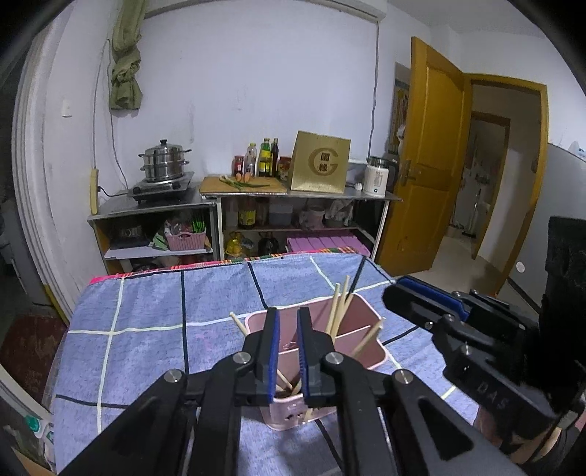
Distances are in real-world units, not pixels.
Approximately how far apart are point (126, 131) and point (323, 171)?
1321mm

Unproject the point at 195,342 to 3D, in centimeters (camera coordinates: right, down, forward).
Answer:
(-16.2, 14.7, 33.9)

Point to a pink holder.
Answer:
(352, 330)

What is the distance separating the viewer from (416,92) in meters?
1.003

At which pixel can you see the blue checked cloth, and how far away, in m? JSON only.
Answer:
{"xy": [147, 322], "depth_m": 0.352}

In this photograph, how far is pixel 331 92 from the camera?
4.134 ft

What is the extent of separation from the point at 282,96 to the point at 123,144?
111.8cm

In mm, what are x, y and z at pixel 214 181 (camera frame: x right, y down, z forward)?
(-424, -415, 1158)

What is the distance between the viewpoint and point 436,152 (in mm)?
1288

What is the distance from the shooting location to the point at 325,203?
1.592 metres

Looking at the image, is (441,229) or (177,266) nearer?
(177,266)

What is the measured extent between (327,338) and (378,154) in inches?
73.42

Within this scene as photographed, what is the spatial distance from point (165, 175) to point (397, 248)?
1660mm

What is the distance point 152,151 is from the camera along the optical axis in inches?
36.21

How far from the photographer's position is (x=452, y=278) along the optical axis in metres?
1.886

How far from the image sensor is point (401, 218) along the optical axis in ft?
4.844

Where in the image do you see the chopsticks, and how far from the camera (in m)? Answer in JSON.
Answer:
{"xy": [339, 311], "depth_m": 0.215}

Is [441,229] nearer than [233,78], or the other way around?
[233,78]

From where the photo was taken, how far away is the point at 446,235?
288.4 centimetres

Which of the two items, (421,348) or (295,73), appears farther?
(295,73)
